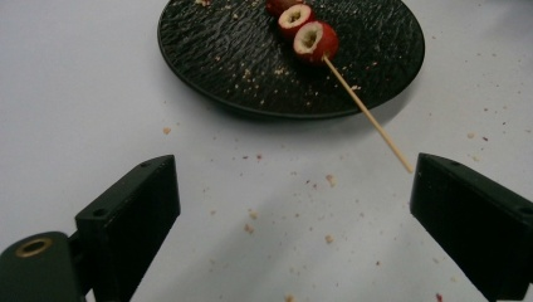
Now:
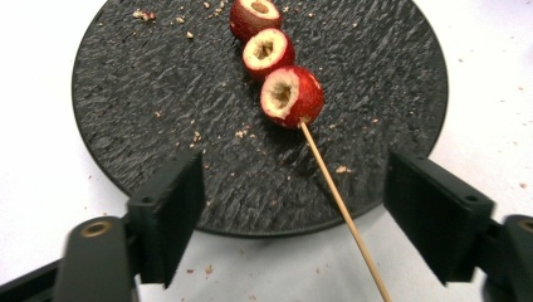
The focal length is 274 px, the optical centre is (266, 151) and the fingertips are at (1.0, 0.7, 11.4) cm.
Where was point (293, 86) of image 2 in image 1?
[318, 29]
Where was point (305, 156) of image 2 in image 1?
[327, 83]
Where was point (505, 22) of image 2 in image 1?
[464, 16]
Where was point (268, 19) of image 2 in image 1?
[295, 0]
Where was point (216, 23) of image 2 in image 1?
[254, 10]
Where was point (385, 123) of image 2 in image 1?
[382, 65]
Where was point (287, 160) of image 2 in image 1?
[314, 85]
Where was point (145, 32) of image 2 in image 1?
[203, 12]
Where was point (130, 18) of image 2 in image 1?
[193, 3]
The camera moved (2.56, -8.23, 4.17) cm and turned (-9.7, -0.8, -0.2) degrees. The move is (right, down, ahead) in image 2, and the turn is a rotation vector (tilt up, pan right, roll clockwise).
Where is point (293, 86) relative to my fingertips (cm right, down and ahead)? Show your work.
Same point in image 1: (318, 29)
Lens distortion: small
Corrected for the turn = (318, 29) rotated by (9.7, 0.8, 0.2) degrees = (328, -32)
Parallax in y = -32 - 86 = -118 px
Pixels from centre = -32 - 151 = -183 px
Depth = (focal length × move down - pixels from centre × move ahead) / parallax = (274 × (-8.23) - (-183) × 4.17) / (-118) = (-2255.02 - (-763.11)) / (-118) = -1491.91 / (-118) = 12.6 cm
Right of the camera = (x - centre x) × depth / focal length = (293 - 266) × 12.6 / 274 = 1.2 cm
Down from the camera = (y - centre y) × depth / focal length = (86 - 151) × 12.6 / 274 = -3.0 cm
Offset = (right, down, depth) - fingertips = (1.2, -3.0, 12.6) - (1.0, 0.7, 11.4) = (0.2, -3.7, 1.2) cm
Between the fingers? no
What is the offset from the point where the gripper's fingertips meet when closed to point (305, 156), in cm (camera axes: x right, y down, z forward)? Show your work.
Same point in image 1: (327, 83)
Lens distortion: small
Corrected for the turn = (327, 83) rotated by (9.7, 0.8, 0.2) degrees = (335, 31)
Parallax in y = 31 - 156 = -125 px
Pixels from centre = 31 - 151 = -120 px
Depth = (focal length × move down - pixels from centre × move ahead) / parallax = (274 × (-8.23) - (-120) × 4.17) / (-125) = (-2255.02 - (-500.4)) / (-125) = -1754.62 / (-125) = 14.0 cm
Right of the camera = (x - centre x) × depth / focal length = (305 - 266) × 14.0 / 274 = 2.0 cm
Down from the camera = (y - centre y) × depth / focal length = (156 - 151) × 14.0 / 274 = 0.3 cm
Offset = (right, down, depth) - fingertips = (2.0, 0.3, 14.0) - (1.0, 0.7, 11.4) = (1.0, -0.4, 2.6) cm
Between the fingers? no
